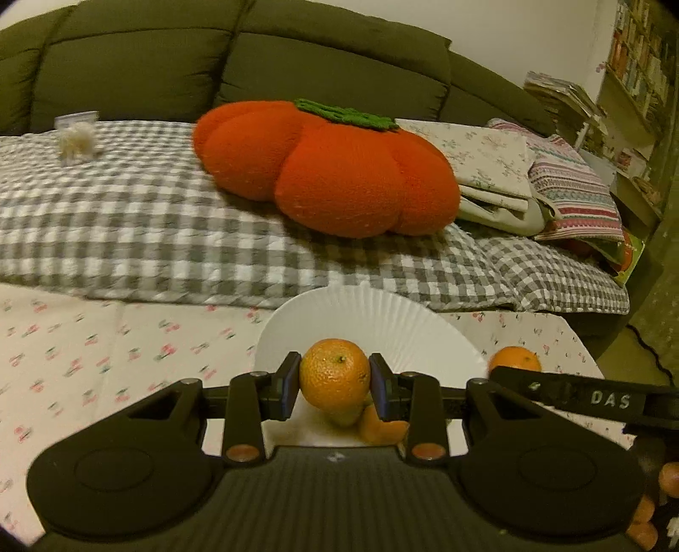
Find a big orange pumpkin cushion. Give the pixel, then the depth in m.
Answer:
(331, 170), 0.275 m

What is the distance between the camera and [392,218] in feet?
1.025

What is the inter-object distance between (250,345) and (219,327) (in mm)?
34

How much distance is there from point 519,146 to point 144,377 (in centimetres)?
72.7

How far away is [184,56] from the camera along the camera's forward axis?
20.95 inches

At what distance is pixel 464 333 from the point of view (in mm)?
336

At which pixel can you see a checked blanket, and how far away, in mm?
(127, 221), 255 mm

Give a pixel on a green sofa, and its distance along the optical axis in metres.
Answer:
(127, 63), 0.489 metres

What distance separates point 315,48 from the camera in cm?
61.7

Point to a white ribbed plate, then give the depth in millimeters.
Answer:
(373,322), 284 millimeters

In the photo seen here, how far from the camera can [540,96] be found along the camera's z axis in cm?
88.3

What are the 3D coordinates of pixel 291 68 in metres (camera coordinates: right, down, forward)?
(-0.105, -0.519, 0.624)

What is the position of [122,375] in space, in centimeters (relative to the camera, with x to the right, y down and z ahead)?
(-16.6, 7.1, 19.8)

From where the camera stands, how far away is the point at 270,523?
4.1cm

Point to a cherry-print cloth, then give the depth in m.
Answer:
(106, 352), 0.208 m

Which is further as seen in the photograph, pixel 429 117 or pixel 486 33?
pixel 486 33

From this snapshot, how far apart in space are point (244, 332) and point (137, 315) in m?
0.102

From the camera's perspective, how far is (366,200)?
28.7cm

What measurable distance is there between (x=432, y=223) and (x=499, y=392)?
0.933 ft

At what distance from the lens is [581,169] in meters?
0.556

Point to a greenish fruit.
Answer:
(343, 418)

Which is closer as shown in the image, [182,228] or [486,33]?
[182,228]

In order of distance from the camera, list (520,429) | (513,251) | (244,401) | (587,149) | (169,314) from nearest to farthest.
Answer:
(520,429) → (244,401) → (169,314) → (513,251) → (587,149)
